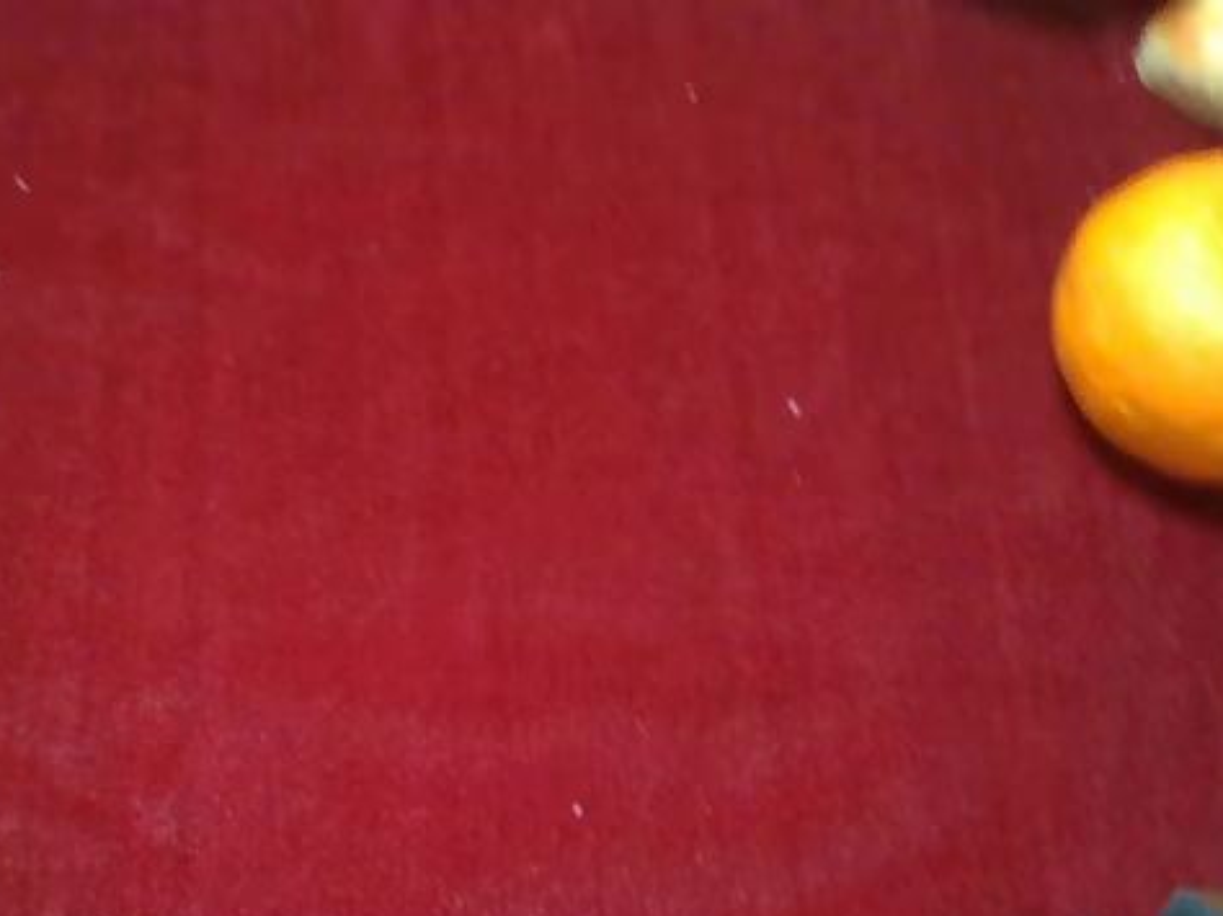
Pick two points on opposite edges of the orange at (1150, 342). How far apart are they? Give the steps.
True span ≈ 7.1 cm
Opposite edges: (1150, 169), (1150, 465)
Span in the image = 465 - 169 = 296 px
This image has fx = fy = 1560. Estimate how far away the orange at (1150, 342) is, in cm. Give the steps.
Depth = focal length * true span / span in the image = 1560 * 7.1 / 296 = 37.4 cm
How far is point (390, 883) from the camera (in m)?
0.356
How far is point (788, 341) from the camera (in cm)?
40.5
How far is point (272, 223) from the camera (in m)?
0.414
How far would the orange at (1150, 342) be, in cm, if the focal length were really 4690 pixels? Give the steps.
Depth = focal length * true span / span in the image = 4690 * 7.1 / 296 = 112.5 cm
